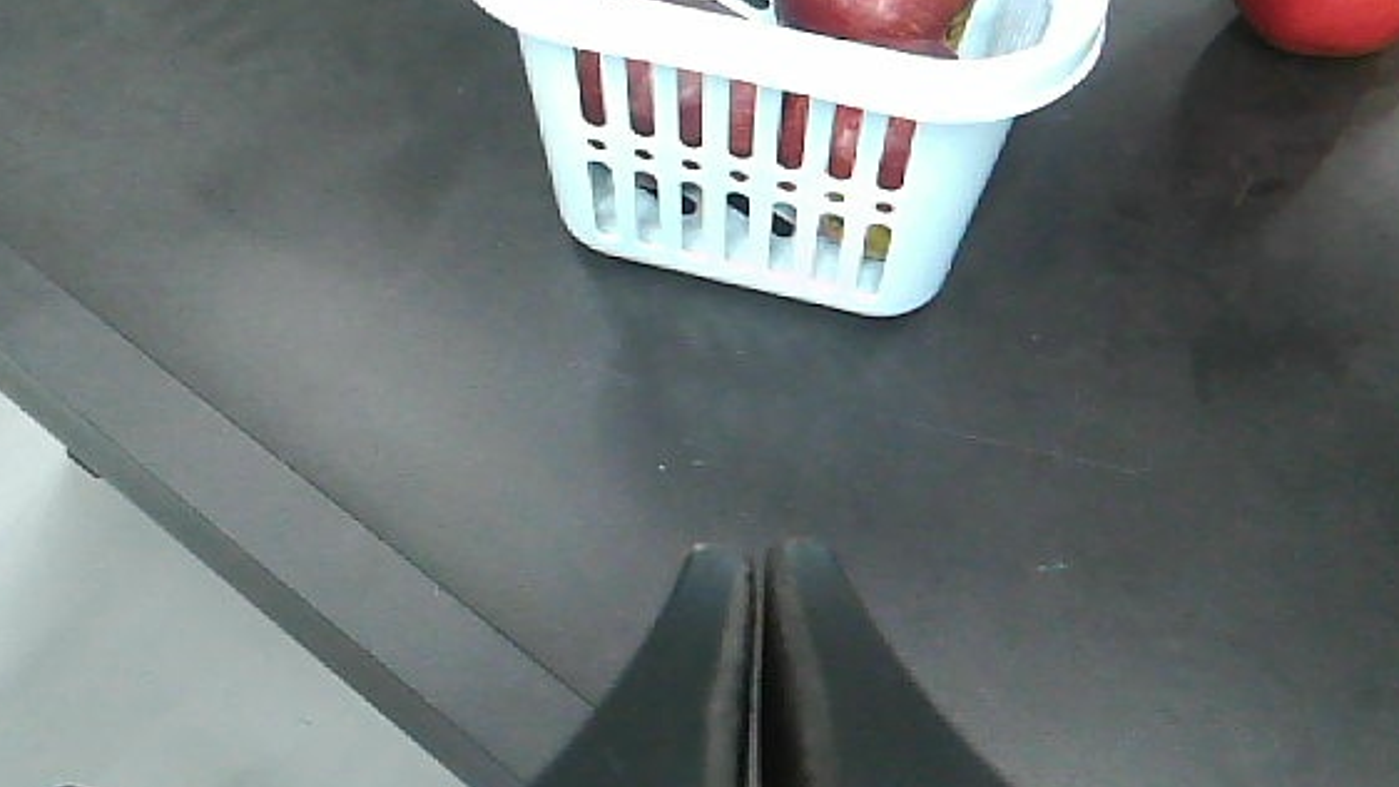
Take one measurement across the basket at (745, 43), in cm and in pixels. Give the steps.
Real size ~ 17.2 cm
Endpoints: (521, 43), (1101, 43)
Size in the image = 1101 - 521 = 580 px
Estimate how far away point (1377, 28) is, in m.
0.532
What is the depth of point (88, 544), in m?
1.074
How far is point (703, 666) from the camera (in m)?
0.092
